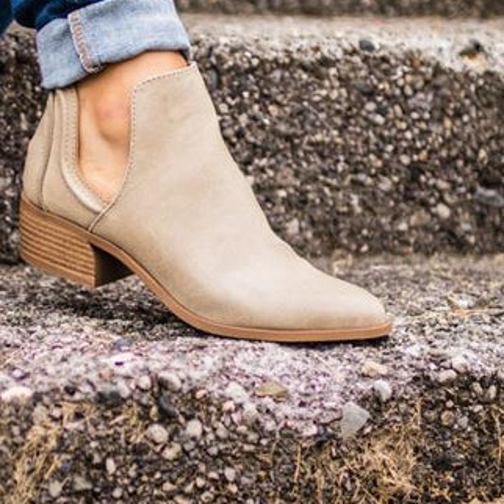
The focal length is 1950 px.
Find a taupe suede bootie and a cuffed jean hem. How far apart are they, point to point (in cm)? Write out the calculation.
Taupe suede bootie: pixel (180, 226), depth ≈ 131.2 cm
Cuffed jean hem: pixel (108, 36), depth ≈ 130.9 cm
Offset across the image ≈ 13.6 cm
Depth offset = 131.2 - 130.9 = 0.3 cm
Total distance = √(offset across the image² + depth offset²) = √(13.6² + 0.3²) = 13.6 cm
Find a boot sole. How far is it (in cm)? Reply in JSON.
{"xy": [118, 263], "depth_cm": 135.3}
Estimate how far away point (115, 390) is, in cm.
123.6
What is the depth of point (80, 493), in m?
1.233
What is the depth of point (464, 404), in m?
1.303
